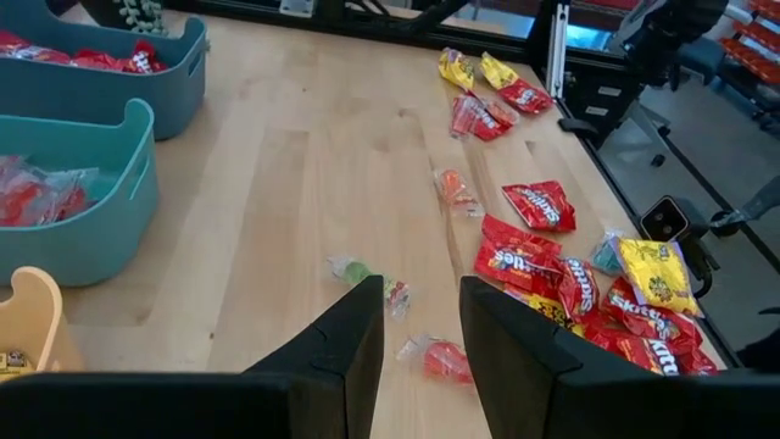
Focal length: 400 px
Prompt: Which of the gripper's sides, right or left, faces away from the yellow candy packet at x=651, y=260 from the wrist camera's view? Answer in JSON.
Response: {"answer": "left"}

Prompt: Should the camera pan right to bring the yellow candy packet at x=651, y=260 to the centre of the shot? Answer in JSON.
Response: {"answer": "yes"}

